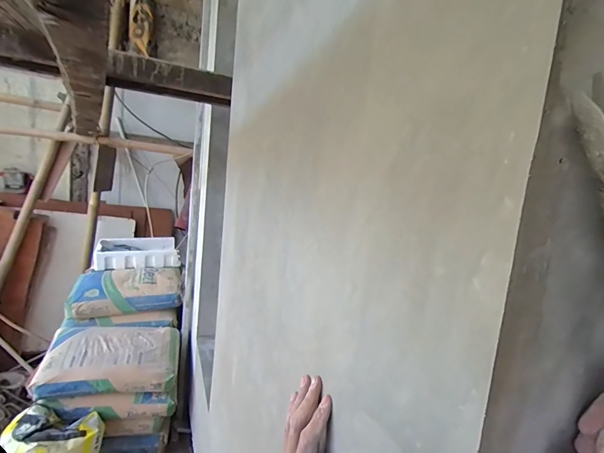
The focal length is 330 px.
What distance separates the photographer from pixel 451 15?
0.743 feet

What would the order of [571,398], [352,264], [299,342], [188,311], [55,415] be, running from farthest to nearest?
[188,311]
[55,415]
[299,342]
[352,264]
[571,398]

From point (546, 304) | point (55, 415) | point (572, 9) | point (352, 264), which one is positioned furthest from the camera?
point (55, 415)

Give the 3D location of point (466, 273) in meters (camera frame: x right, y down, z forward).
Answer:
(0.104, 0.029, 0.209)

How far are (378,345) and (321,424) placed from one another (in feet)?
0.453

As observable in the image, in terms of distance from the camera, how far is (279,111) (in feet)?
1.941

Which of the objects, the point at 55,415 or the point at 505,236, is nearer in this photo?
the point at 505,236

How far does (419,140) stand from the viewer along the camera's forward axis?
0.253 meters

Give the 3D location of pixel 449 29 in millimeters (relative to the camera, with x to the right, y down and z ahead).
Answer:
(101, -134, 228)

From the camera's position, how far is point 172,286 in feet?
6.002

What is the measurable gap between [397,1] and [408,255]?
216mm

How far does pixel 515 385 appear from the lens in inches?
7.78

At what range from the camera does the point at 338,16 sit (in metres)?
0.392

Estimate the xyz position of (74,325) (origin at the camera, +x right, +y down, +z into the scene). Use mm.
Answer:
(-1130, 492, 1656)

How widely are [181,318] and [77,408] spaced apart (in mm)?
581

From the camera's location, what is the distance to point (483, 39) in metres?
0.203

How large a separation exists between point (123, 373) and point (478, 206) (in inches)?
65.66

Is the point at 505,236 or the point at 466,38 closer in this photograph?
the point at 505,236

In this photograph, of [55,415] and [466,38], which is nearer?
[466,38]

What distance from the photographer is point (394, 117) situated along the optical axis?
0.283 meters

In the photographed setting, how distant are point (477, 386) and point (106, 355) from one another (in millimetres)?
1710

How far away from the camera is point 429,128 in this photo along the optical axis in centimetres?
24.4

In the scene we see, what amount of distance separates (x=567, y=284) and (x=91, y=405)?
1756 millimetres
